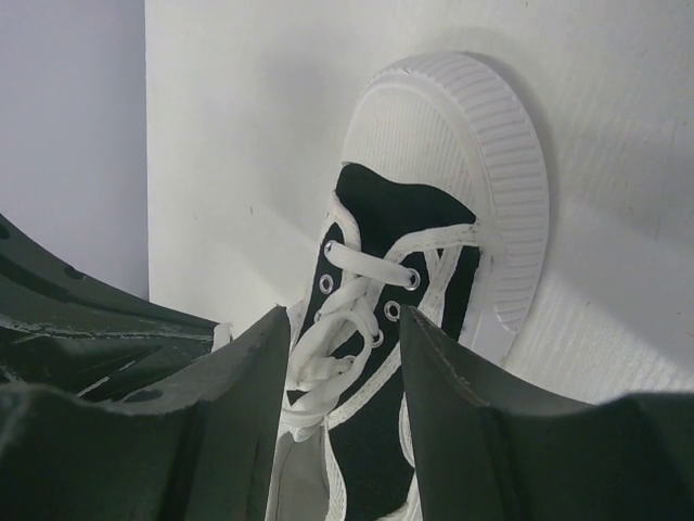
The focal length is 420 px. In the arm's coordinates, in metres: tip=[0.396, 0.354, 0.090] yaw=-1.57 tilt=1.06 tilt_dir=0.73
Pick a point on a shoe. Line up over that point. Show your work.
Shoe: at (435, 228)
Going straight down, the gripper lands at: (399, 302)
Error right in the picture ≈ 0.011 m
Error up in the picture ≈ 0.029 m
Picture right, in the arm's axes = (cos(yaw), sin(yaw)) = (cos(-1.57), sin(-1.57)) = (0.001, -1.000)
Picture up, in the arm's axes = (-sin(yaw), cos(yaw)) = (1.000, 0.001)
Move = error right * picture right + error up * picture up = 0.011 * (0.001, -1.000) + 0.029 * (1.000, 0.001) = (0.029, -0.011) m
Goal = tip + move = (0.396, 0.354) + (0.029, -0.011) = (0.425, 0.343) m
Length of the move = sqrt(0.029^2 + (-0.011)^2) = 0.031 m
Lined up already (within 0.02 m)? 0.031 >= 0.02, so no
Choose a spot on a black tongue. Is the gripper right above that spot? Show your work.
Black tongue: at (388, 211)
Going straight down, the gripper lands at: (399, 302)
Error right in the picture ≈ -0.012 m
Error up in the picture ≈ 0.035 m
Picture right, in the arm's axes = (cos(yaw), sin(yaw)) = (cos(-1.57), sin(-1.57)) = (0.001, -1.000)
Picture up, in the arm's axes = (-sin(yaw), cos(yaw)) = (1.000, 0.001)
Move = error right * picture right + error up * picture up = -0.012 * (0.001, -1.000) + 0.035 * (1.000, 0.001) = (0.035, 0.012) m
Goal = tip + move = (0.396, 0.354) + (0.035, 0.012) = (0.431, 0.366) m
Length of the move = sqrt(0.035^2 + 0.012^2) = 0.037 m
Lined up (within 0.02 m)? 0.037 >= 0.02, so no
